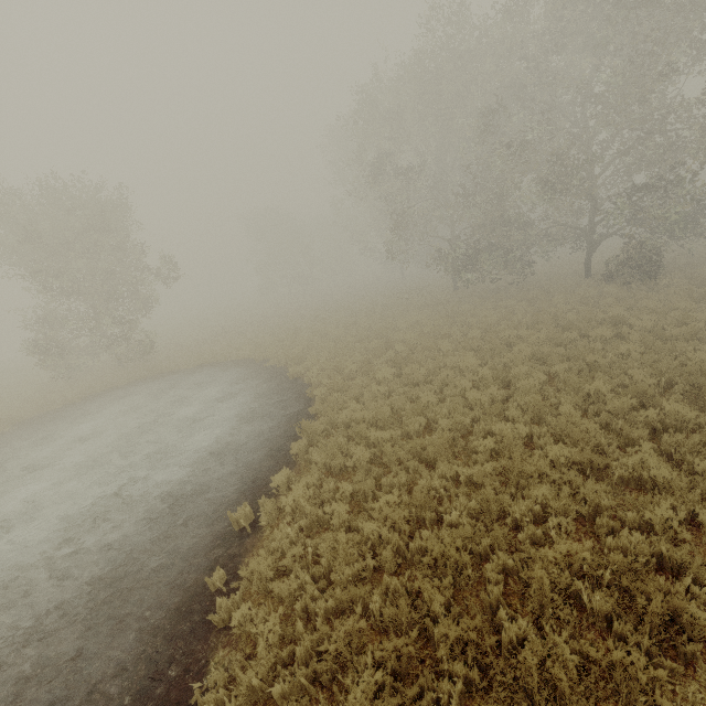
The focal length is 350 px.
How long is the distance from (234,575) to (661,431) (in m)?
8.60

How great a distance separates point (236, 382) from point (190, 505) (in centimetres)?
909

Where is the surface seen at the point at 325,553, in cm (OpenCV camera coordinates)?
(-42, 309, 544)

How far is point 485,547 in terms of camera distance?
528 centimetres

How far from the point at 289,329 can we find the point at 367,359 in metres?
11.8

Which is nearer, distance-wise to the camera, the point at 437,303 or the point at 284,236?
the point at 437,303

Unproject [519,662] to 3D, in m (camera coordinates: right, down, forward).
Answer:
(1.80, 3.35, 3.82)

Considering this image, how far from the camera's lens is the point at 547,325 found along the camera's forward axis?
563 inches

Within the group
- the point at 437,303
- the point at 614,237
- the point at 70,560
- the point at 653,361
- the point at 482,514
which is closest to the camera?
the point at 482,514

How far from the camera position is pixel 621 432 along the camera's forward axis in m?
7.51

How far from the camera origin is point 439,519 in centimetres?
624

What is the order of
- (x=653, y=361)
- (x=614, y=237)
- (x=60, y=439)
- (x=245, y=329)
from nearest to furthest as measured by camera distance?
(x=653, y=361)
(x=60, y=439)
(x=245, y=329)
(x=614, y=237)

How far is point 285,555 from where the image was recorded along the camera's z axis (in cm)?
606

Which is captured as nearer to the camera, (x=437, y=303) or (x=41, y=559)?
(x=41, y=559)

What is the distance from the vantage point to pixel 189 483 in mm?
9023

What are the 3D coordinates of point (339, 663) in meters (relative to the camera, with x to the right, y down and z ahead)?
(-0.17, 3.81, 4.33)

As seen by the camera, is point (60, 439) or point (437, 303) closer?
point (60, 439)

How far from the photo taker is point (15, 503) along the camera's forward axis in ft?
32.3

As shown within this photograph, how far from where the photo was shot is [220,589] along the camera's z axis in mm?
5703

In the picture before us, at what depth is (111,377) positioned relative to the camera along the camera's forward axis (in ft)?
67.4

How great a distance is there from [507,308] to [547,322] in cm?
437

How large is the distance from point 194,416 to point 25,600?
7488mm

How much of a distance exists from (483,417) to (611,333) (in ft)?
22.3
